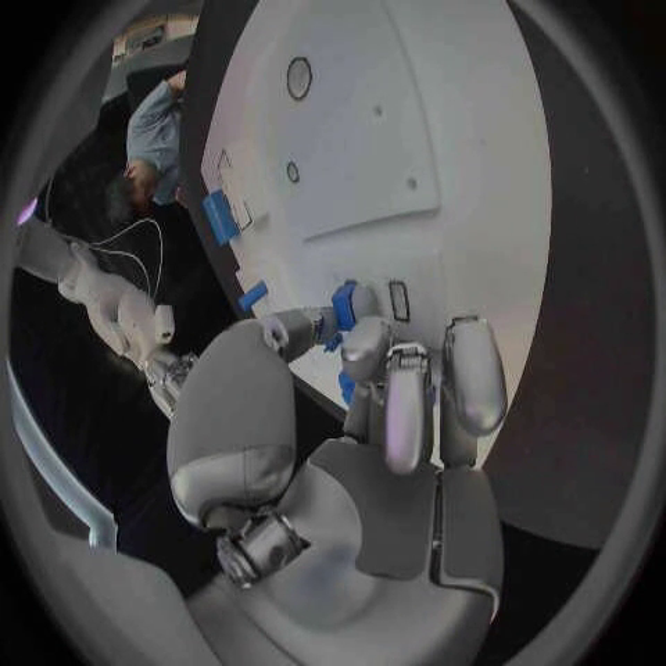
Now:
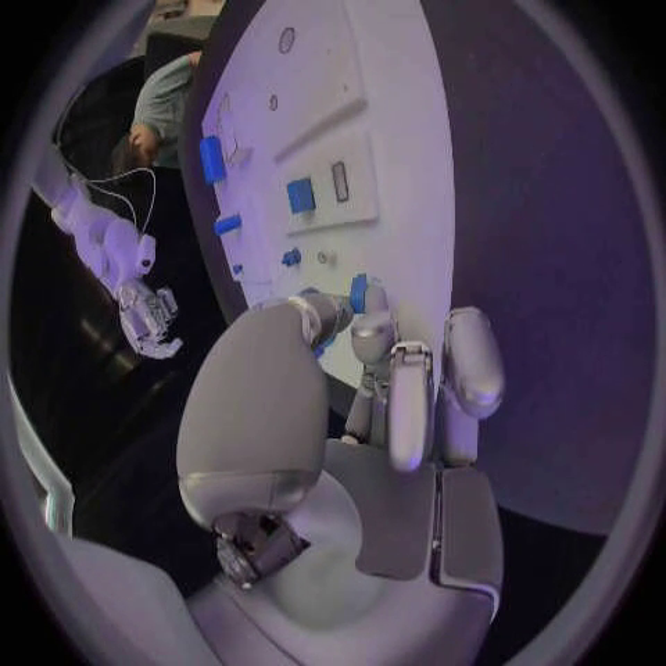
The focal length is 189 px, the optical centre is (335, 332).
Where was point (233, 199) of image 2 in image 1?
[254, 263]
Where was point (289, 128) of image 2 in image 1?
[322, 212]
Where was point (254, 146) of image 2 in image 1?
[272, 213]
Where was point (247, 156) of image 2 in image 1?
[263, 220]
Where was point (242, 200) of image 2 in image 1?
[265, 268]
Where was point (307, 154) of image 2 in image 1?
[350, 248]
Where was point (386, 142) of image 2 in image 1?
[464, 268]
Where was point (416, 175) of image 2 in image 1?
[495, 315]
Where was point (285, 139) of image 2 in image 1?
[317, 224]
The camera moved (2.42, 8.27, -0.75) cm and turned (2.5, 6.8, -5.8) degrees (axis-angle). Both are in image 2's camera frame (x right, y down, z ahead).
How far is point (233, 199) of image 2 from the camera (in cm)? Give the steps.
In image 1: (254, 263)
Lens distortion: too large to triangulate
Depth by eye ≈ 24.2 cm
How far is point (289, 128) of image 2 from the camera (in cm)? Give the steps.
In image 1: (322, 212)
Lens distortion: too large to triangulate
Depth by eye ≈ 12.5 cm
